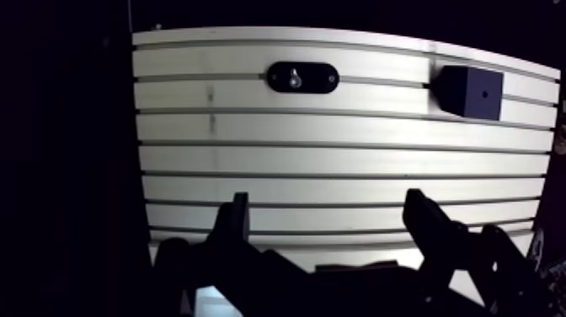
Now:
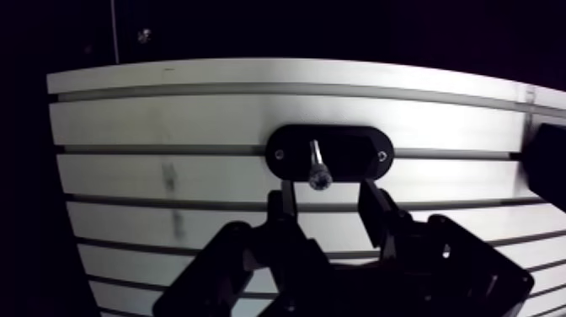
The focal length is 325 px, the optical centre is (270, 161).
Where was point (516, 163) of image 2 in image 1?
[427, 90]
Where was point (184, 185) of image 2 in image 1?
[219, 98]
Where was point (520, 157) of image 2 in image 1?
[430, 86]
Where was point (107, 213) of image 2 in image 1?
[165, 120]
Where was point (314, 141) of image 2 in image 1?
[293, 69]
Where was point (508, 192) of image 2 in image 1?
[424, 109]
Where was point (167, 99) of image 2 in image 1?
[211, 47]
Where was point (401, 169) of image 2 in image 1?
[346, 89]
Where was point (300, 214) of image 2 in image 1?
[287, 115]
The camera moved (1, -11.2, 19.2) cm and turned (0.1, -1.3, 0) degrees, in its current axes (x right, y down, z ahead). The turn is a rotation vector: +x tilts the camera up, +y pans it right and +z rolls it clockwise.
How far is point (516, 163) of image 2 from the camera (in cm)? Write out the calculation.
Same point in image 1: (427, 90)
Lens distortion: too large to triangulate
Estimated depth ~ 25.9 cm
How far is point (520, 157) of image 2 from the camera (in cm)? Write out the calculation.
Same point in image 1: (430, 86)
Lens distortion: too large to triangulate
Estimated depth ~ 26.0 cm
